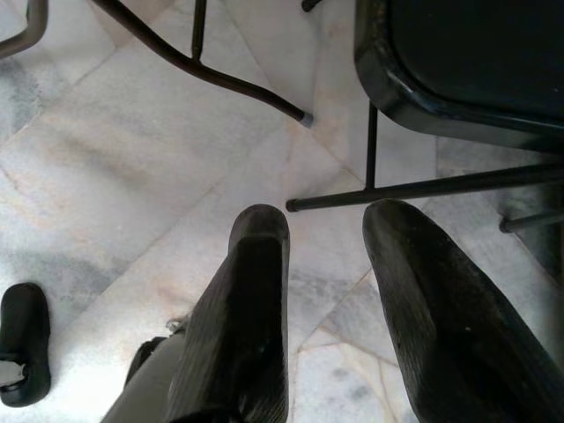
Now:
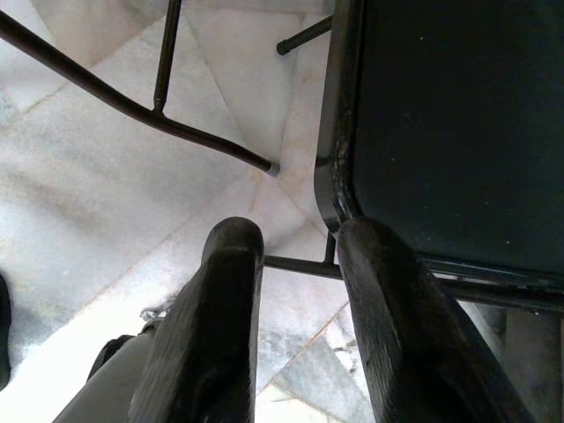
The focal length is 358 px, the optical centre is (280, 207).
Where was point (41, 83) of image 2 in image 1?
[88, 57]
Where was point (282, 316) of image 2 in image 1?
[326, 262]
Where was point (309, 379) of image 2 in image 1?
[357, 323]
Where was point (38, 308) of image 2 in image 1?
[97, 261]
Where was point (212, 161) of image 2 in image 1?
[248, 116]
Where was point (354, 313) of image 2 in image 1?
on the gripper
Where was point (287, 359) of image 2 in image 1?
[334, 303]
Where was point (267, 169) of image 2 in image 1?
[300, 118]
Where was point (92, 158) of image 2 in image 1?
[136, 121]
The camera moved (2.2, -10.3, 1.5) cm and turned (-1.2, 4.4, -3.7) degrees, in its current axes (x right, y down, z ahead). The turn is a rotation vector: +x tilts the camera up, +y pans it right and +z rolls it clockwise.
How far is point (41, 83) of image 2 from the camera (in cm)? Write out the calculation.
Match in image 1: (88, 57)
Lens distortion: small
With the camera's turn undone = (88, 57) rotated by (1.2, -4.4, 3.7) degrees = (60, 27)
Shift in y = 27 - 83 = -56 px
Pixels from centre = 27 - 207 = -180 px
Depth = (focal length × move down - pixels from centre × move ahead) / shift = (358 × (-10.3) - (-180) × 1.5) / (-56) = (-3687.4 - (-270)) / (-56) = -3417.4 / (-56) = 61.0 cm
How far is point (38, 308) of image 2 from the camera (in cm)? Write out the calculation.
Match in image 1: (97, 261)
Lens distortion: small
With the camera's turn undone = (97, 261) rotated by (1.2, -4.4, 3.7) degrees = (58, 242)
Shift in y = 242 - 308 = -66 px
Pixels from centre = 242 - 207 = 35 px
Depth = (focal length × move down - pixels from centre × move ahead) / shift = (358 × (-10.3) - 35 × 1.5) / (-66) = (-3687.4 - 52.5) / (-66) = -3739.9 / (-66) = 56.7 cm
